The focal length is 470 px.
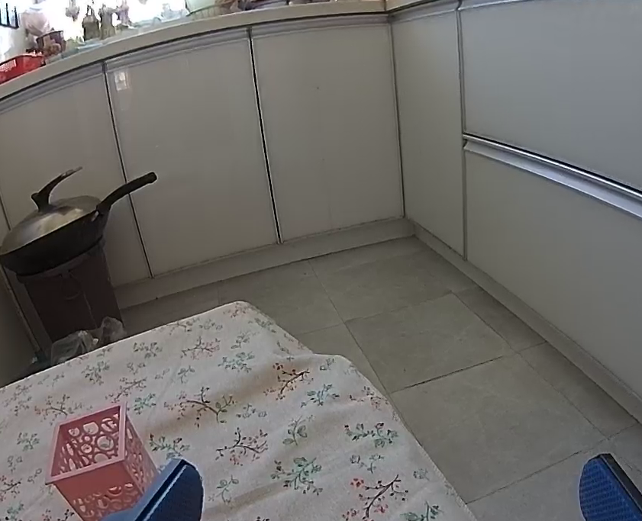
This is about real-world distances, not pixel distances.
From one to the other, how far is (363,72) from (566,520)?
1.21 meters

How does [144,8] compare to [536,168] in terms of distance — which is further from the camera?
[144,8]

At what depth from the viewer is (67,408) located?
0.53 m

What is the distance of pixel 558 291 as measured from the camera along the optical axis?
79.8 centimetres

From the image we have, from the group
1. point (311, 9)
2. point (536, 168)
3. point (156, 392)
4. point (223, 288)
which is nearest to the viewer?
point (156, 392)

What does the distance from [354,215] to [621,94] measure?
0.98 metres

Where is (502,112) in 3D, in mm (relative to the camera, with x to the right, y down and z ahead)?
(344, -303, 850)

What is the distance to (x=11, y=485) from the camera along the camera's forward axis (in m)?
0.42

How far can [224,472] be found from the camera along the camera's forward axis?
413 millimetres

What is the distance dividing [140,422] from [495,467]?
0.53 metres

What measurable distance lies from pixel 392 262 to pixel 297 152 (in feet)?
1.42

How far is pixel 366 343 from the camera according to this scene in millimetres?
1040

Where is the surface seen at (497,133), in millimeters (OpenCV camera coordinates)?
(347, -269, 888)

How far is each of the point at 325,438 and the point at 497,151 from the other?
709 millimetres

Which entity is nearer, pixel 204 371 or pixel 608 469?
pixel 608 469

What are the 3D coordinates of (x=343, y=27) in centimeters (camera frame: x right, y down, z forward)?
(4.0, -66.5, 122.4)

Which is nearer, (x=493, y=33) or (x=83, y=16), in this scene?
(x=493, y=33)

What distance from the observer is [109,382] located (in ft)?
1.86

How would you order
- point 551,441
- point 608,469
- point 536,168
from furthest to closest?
1. point 536,168
2. point 551,441
3. point 608,469

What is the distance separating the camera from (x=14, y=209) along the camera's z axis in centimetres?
115.5

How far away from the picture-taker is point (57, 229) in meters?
0.94

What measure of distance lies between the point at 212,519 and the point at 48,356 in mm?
860

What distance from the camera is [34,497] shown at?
399mm
